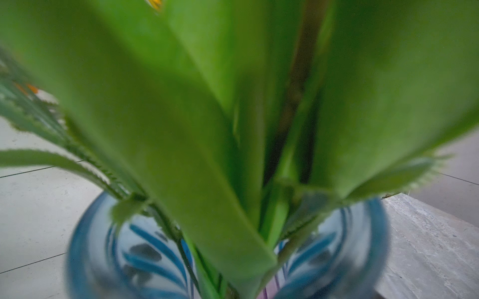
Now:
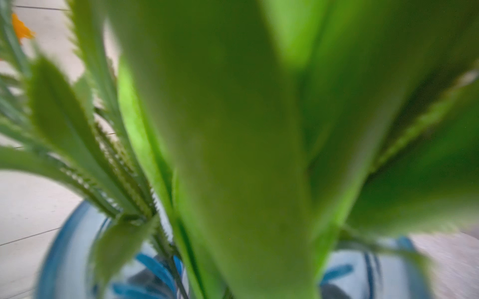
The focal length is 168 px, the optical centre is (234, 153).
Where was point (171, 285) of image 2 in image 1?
on the gripper
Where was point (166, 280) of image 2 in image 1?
on the gripper
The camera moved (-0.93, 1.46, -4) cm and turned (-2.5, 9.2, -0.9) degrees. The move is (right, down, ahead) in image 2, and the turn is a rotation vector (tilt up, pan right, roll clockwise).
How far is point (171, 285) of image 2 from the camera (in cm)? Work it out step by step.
Match in image 1: it moves with the camera, so can't triangulate
Depth by eye ≈ 6.5 cm
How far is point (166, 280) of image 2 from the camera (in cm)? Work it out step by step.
Match in image 1: it moves with the camera, so can't triangulate
Depth by eye ≈ 6.6 cm
